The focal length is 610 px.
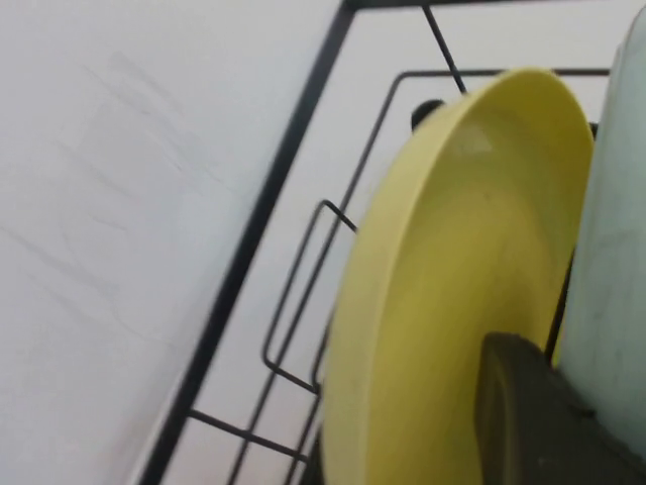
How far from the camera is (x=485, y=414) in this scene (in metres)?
0.110

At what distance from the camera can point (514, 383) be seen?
0.093 m

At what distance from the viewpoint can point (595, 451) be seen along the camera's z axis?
76 millimetres

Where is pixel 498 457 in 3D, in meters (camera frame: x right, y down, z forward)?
(0.029, 0.033, 0.099)

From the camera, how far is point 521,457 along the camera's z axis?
0.243ft

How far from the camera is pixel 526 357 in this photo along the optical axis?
102 millimetres

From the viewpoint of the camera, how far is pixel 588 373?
103 millimetres

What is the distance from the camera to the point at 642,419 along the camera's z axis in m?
0.089

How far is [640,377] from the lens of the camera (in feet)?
0.308

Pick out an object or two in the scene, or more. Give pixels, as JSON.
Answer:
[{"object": "yellow plate", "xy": [444, 293]}]
